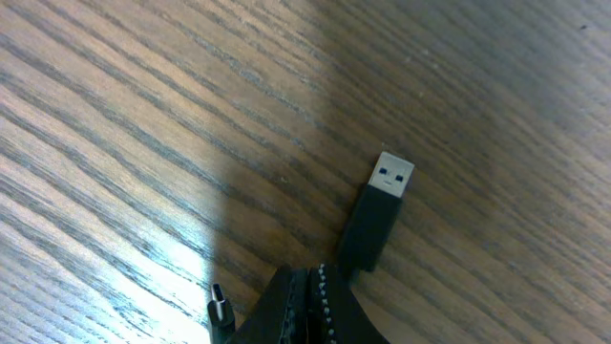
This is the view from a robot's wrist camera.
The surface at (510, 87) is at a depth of 11.9 cm.
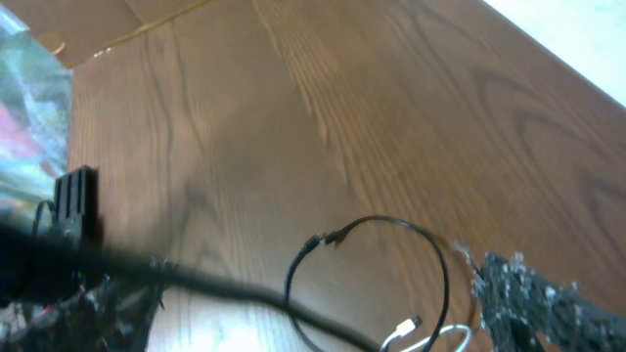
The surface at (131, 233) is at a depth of 47.8 cm.
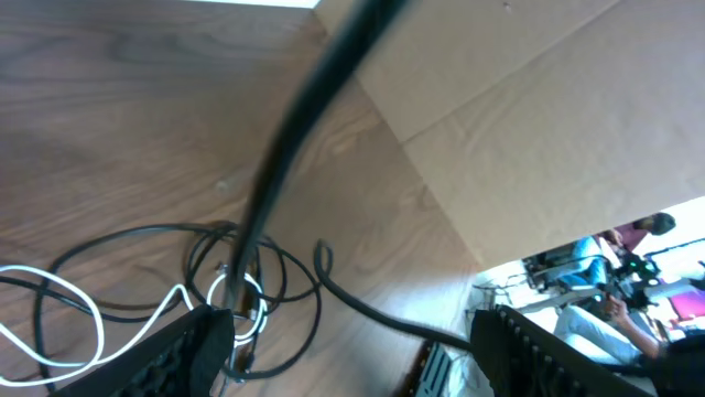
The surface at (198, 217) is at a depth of 45.3 cm.
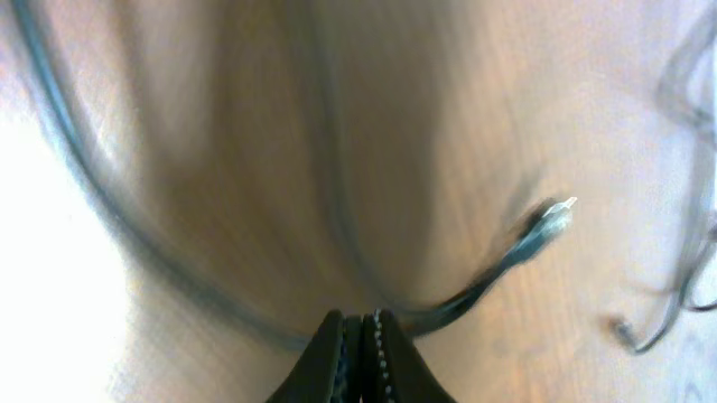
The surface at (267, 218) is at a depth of 12.7 cm.
